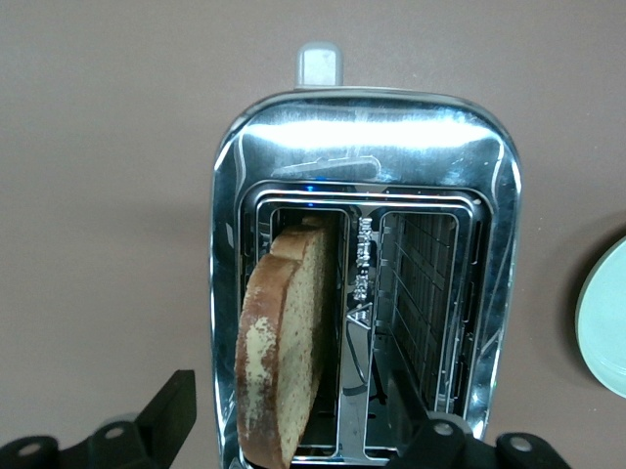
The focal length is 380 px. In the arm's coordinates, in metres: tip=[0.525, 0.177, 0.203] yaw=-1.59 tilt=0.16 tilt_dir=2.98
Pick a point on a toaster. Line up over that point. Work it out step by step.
Toaster: at (414, 170)
Spot straight below the gripper: (292, 381)
Gap right in the image ≈ 0.055 m
Gap up in the image ≈ 0.087 m
Image right, in the arm's axes = (cos(yaw), sin(yaw)) = (cos(-1.59), sin(-1.59)) = (-0.019, -1.000)
Image up, in the arm's axes = (-sin(yaw), cos(yaw)) = (1.000, -0.019)
Move = gap right * image right + gap up * image up = 0.055 * (-0.019, -1.000) + 0.087 * (1.000, -0.019) = (0.086, -0.057) m
Goal = tip + move = (0.525, 0.177) + (0.086, -0.057) = (0.611, 0.120) m
Length of the move = sqrt(0.086^2 + (-0.057)^2) = 0.103 m
Lined up to begin with (within 0.02 m)? 0.103 >= 0.02, so no
